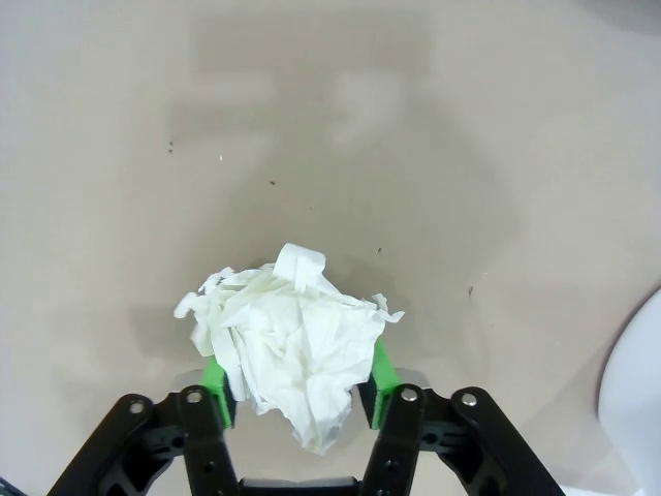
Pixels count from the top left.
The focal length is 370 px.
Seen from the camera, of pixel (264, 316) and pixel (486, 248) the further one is pixel (486, 248).
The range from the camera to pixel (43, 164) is 112 mm.
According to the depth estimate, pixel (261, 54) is 105 mm from the camera.
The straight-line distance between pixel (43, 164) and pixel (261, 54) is 94 mm.
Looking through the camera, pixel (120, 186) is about 119 mm away.
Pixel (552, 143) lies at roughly 121 mm from the camera.
